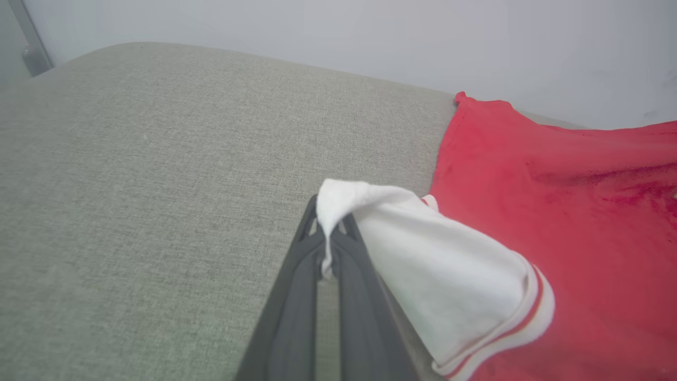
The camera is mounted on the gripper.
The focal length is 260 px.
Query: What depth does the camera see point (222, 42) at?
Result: Looks like 533mm.
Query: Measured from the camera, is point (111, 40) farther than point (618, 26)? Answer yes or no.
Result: yes
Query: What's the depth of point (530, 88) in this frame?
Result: I'd estimate 565mm.
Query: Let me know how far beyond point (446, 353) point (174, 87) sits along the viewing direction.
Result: That's about 146mm.
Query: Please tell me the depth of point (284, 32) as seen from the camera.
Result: I'd estimate 515mm.
